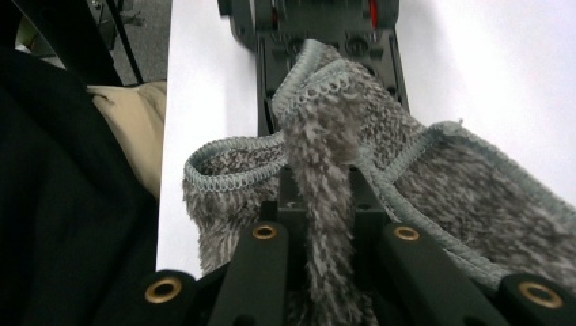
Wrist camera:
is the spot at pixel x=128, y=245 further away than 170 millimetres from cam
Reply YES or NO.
YES
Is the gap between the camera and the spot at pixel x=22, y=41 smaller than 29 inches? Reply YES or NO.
NO
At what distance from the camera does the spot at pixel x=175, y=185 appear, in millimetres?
151 millimetres
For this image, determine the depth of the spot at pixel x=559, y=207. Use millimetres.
89 millimetres
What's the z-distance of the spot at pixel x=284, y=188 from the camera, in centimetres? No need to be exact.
8 centimetres
